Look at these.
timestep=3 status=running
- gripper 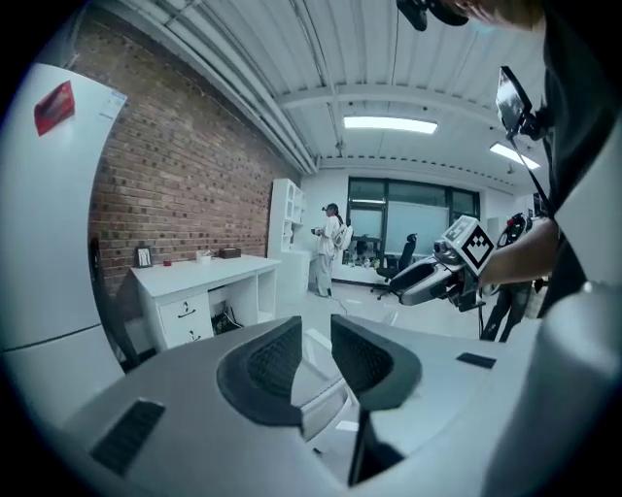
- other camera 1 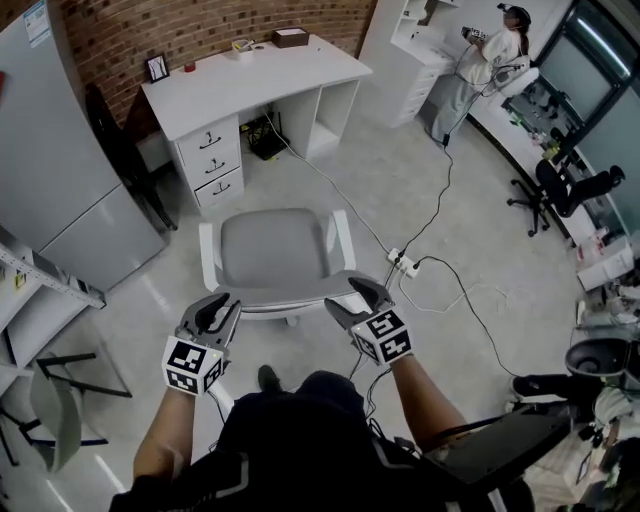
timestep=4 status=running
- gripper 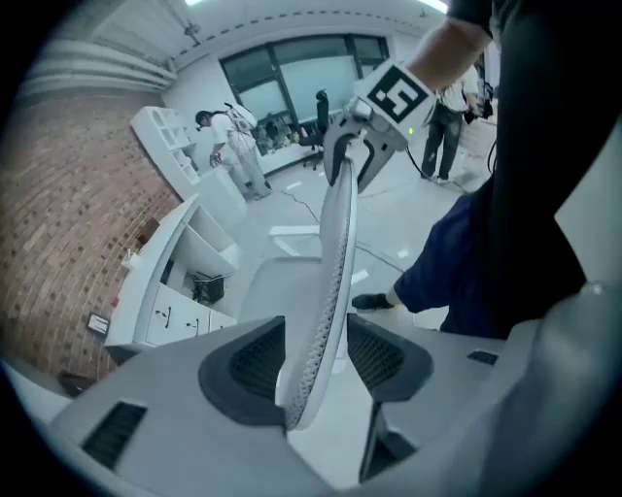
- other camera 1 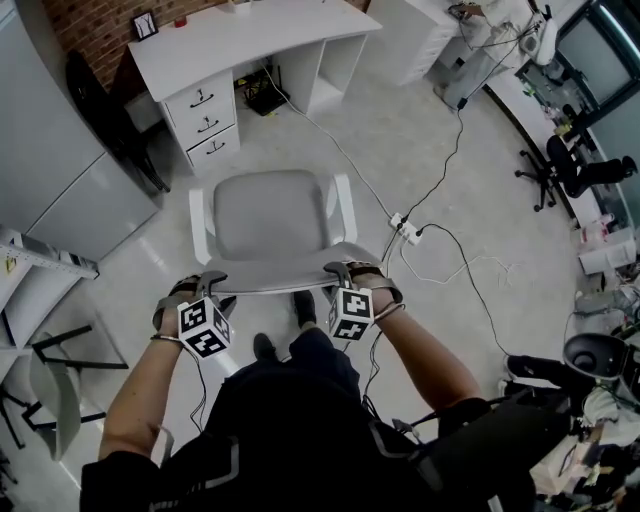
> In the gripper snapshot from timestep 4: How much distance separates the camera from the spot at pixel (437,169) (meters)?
The spot at pixel (437,169) has a depth from the camera of 1.35 m.
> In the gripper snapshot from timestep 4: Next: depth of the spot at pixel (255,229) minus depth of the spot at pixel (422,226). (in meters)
The offset in depth of the spot at pixel (255,229) relative to the spot at pixel (422,226) is 0.63 m.
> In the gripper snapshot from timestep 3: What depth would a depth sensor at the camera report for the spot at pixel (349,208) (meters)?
The spot at pixel (349,208) is at a depth of 3.31 m.
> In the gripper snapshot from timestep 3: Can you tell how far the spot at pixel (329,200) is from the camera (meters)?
Seen from the camera, the spot at pixel (329,200) lies at a depth of 3.17 m.
